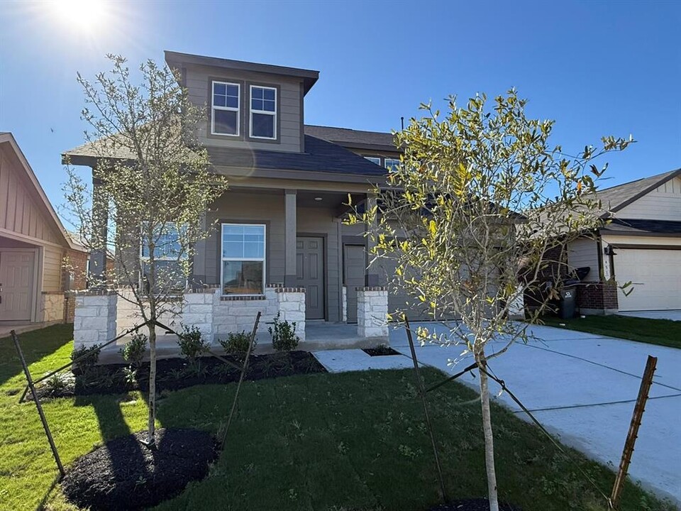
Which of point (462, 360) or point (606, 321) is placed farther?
point (606, 321)

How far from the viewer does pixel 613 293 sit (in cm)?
1220

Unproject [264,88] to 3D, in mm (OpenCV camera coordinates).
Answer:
(-1790, -3958, 8969)

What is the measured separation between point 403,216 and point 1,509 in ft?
10.6

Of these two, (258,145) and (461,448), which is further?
(258,145)

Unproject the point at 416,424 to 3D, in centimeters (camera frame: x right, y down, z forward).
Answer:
(76, 168, 376)

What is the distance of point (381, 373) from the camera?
5566mm

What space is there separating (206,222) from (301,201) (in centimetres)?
227

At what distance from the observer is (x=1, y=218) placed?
952 centimetres

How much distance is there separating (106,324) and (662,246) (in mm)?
16286

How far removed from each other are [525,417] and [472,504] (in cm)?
187

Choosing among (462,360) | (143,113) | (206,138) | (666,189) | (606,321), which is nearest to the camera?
(143,113)

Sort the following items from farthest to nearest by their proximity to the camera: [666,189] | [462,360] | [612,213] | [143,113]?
[666,189], [462,360], [143,113], [612,213]

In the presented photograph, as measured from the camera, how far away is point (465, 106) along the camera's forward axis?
2.15 metres

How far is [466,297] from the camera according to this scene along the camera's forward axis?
2.14 meters

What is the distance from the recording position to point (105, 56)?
3674 mm

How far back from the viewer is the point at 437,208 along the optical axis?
2156 millimetres

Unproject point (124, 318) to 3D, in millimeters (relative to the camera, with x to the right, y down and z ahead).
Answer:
(-4171, 1212, 7309)

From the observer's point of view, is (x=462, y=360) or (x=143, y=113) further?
(x=462, y=360)

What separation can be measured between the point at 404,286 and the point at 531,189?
35.7 inches

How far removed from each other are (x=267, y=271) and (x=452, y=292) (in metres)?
7.15

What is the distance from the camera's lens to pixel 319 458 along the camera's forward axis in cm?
313

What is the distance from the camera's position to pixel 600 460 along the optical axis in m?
3.09
